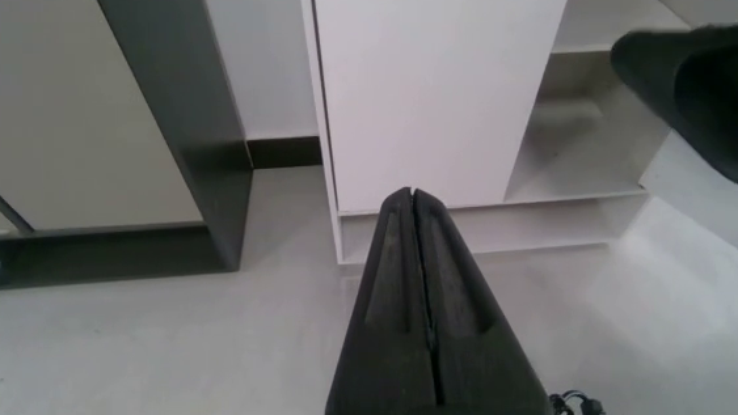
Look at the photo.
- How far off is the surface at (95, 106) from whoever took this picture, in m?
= 0.408
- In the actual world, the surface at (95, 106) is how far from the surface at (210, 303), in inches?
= 12.0
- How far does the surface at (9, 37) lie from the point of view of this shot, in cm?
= 35.5
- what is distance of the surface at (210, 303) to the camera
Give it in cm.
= 60.4
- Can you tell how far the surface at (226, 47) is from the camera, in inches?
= 24.7
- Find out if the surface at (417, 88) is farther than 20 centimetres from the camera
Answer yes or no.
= yes
